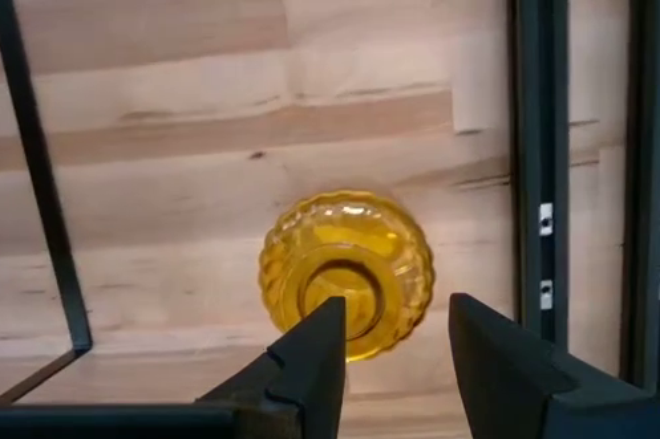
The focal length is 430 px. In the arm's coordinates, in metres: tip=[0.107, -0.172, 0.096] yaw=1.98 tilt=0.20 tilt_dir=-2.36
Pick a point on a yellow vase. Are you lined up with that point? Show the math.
Yellow vase: at (371, 267)
Spot straight below the gripper: (397, 285)
Error right in the picture ≈ -0.008 m
Error up in the picture ≈ 0.006 m
Picture right, in the arm's axes = (cos(yaw), sin(yaw)) = (cos(1.98), sin(1.98)) = (-0.398, 0.917)
Picture up, in the arm's axes = (-sin(yaw), cos(yaw)) = (-0.917, -0.398)
Move = error right × picture right + error up × picture up = -0.008 × (-0.398, 0.917) + 0.006 × (-0.917, -0.398) = (-0.002, -0.010) m
Target = tip + move = (0.107, -0.172) + (-0.002, -0.010) = (0.105, -0.182) m
Distance to move = √((-0.002)² + (-0.010)²) = 0.010 m
Lined up (within 0.02 m)? 0.010 < 0.02, so yes
